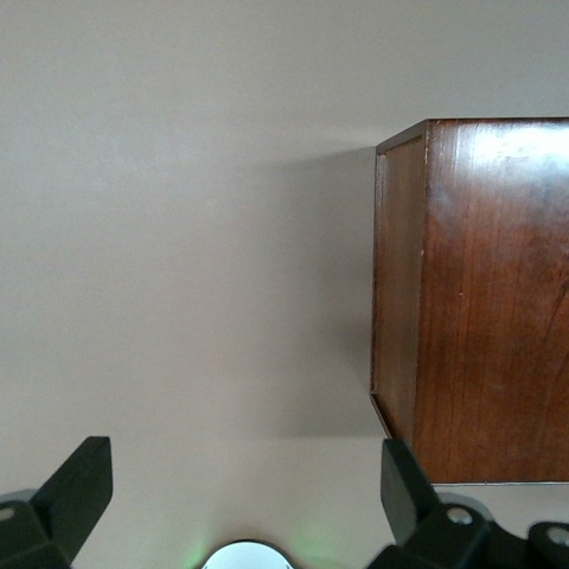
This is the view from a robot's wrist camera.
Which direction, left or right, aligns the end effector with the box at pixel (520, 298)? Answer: right
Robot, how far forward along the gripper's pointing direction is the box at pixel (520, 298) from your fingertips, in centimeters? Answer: 25.1 cm
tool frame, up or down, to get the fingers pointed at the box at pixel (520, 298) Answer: up
